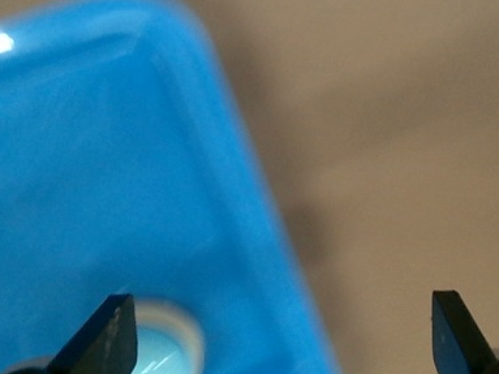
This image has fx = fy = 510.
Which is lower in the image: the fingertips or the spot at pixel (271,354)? the spot at pixel (271,354)
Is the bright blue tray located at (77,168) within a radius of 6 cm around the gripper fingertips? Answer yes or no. no
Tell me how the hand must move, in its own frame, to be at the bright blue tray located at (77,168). left by 10.4 cm, up by 2.6 cm, forward by 8.2 cm
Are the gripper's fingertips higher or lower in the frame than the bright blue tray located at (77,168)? lower
